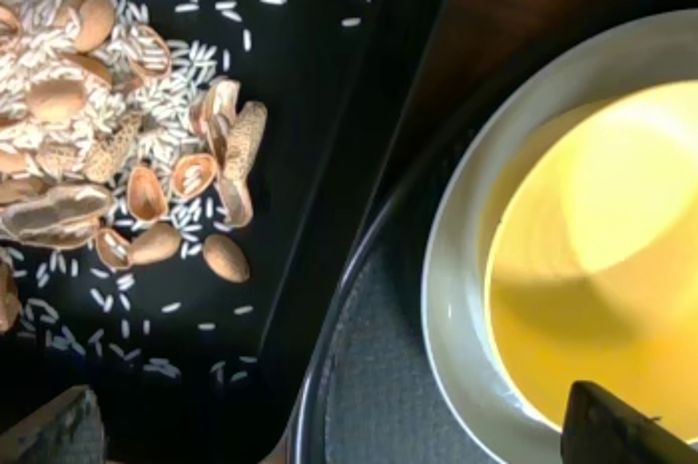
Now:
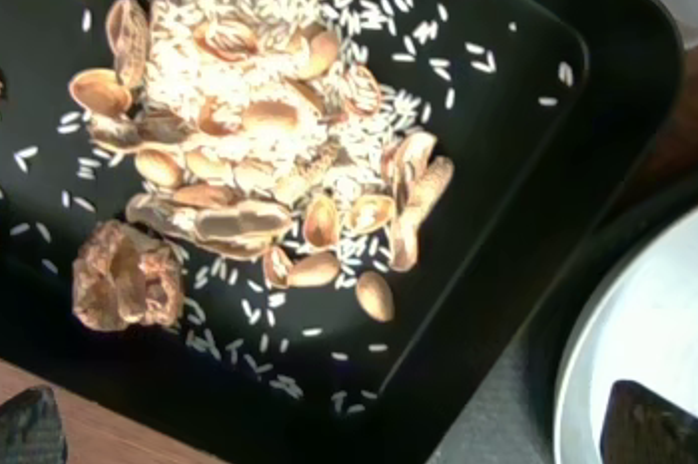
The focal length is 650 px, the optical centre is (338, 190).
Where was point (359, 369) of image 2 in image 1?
[231, 335]
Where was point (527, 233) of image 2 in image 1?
[354, 161]
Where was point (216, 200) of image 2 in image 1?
[23, 192]
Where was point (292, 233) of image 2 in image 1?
[121, 211]
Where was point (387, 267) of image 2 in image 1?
[227, 226]
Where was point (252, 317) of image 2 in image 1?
[105, 305]
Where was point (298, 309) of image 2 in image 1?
[150, 287]
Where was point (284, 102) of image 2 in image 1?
[66, 78]
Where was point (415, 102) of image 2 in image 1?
[212, 51]
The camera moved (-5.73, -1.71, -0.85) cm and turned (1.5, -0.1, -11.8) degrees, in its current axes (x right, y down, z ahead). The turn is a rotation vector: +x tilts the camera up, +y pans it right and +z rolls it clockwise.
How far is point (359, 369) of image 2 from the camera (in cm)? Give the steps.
Same point in image 1: (231, 335)
Lens distortion: small
With the camera's turn undone = (231, 335) rotated by (-1.5, 0.1, 11.8) degrees = (202, 328)
Shift in x = 202 - 359 = -157 px
Pixels from centre = 202 - 338 = -136 px
Depth = (focal length * move right - pixels from centre * move ahead) / shift = (650 * (-5.73) - (-136) * (-0.85)) / (-157) = (-3724.5 - 115.6) / (-157) = -3840.1 / (-157) = 24.5 cm
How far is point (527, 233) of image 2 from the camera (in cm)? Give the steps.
Same point in image 1: (354, 161)
Lens distortion: small
With the camera's turn undone = (354, 161) rotated by (-1.5, 0.1, 11.8) degrees = (359, 182)
Shift in x = 359 - 527 = -168 px
Pixels from centre = 359 - 338 = 21 px
Depth = (focal length * move right - pixels from centre * move ahead) / shift = (650 * (-5.73) - 21 * (-0.85)) / (-168) = (-3724.5 - (-17.85)) / (-168) = -3706.65 / (-168) = 22.1 cm
